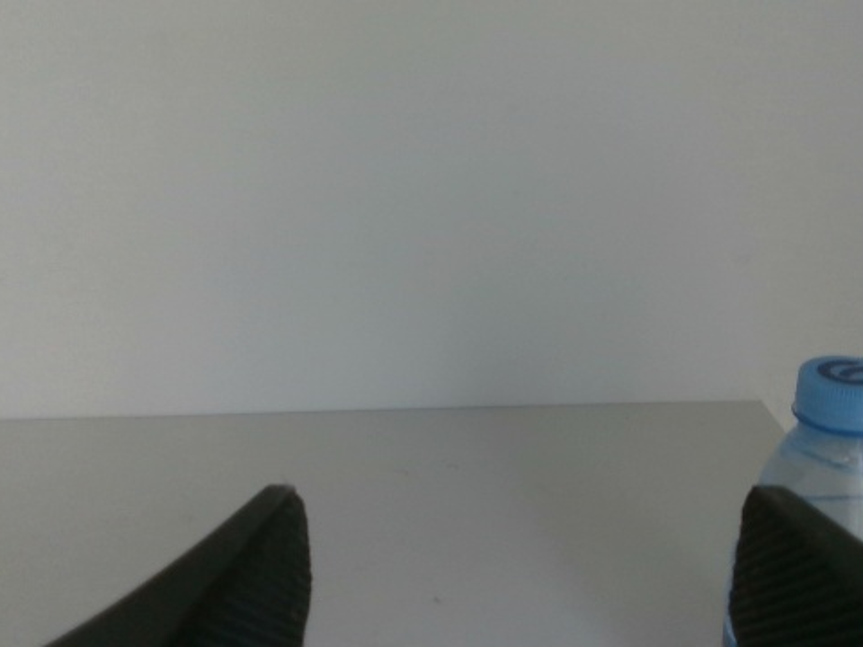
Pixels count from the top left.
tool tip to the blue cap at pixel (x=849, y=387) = 16 cm
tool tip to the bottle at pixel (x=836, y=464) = 17 cm
